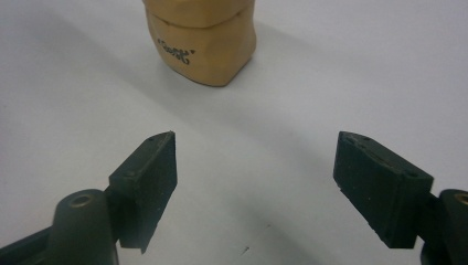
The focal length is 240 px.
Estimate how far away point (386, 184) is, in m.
0.07
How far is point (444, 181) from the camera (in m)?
0.14
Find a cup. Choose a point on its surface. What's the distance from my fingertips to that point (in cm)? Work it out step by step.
Where the fingertips would meet: pixel (252, 146), depth: about 11.2 cm
Cup: pixel (202, 46), depth: about 15.9 cm
Forward = object depth - fingertip depth = 15.9 - 11.2 = 4.7 cm
Right of the fingertips: about -2.9 cm
Down from the fingertips: about -6.3 cm
Distance = sqrt(forward^2 + right^2 + down^2) = sqrt(4.7^2 + (-2.9)^2 + (-6.3)^2) = 8.4 cm
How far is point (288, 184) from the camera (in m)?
0.15
